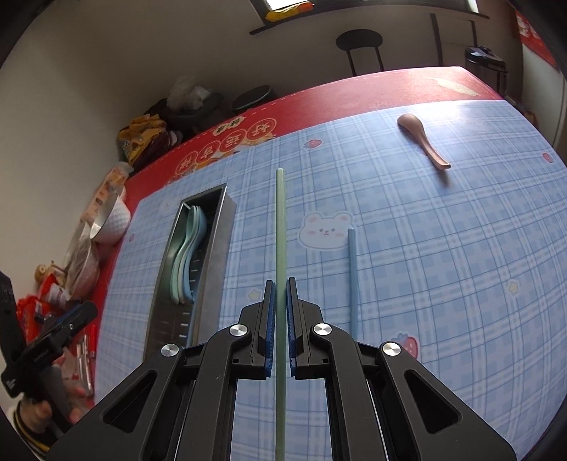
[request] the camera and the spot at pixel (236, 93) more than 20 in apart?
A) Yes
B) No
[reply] A
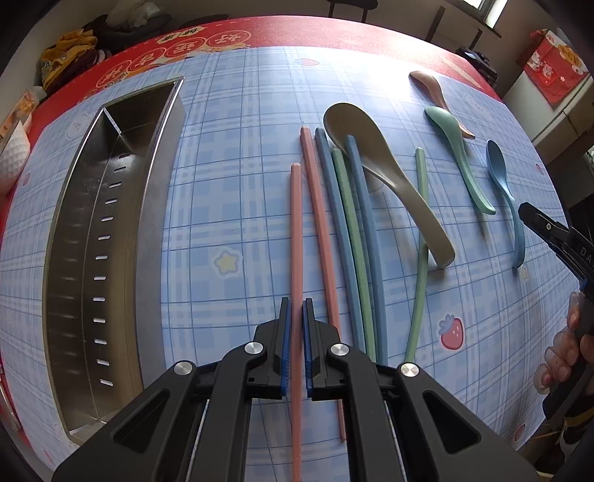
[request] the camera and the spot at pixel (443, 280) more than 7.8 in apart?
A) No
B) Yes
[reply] A
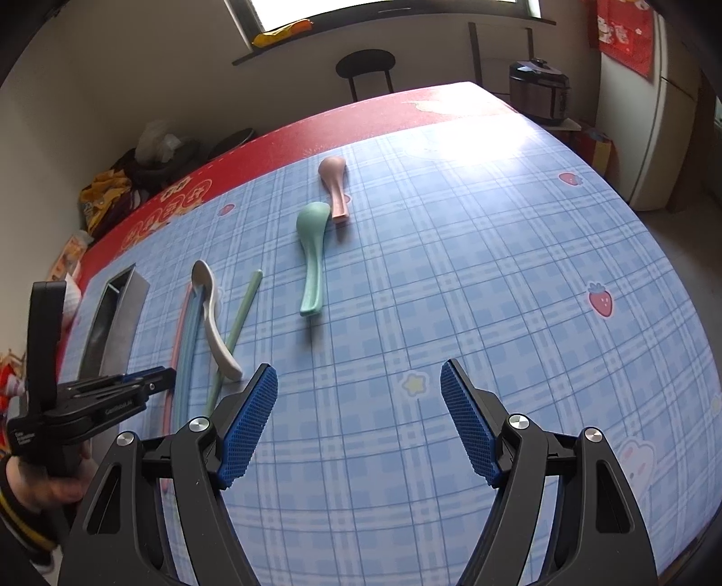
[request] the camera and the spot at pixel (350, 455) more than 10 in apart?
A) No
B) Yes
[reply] A
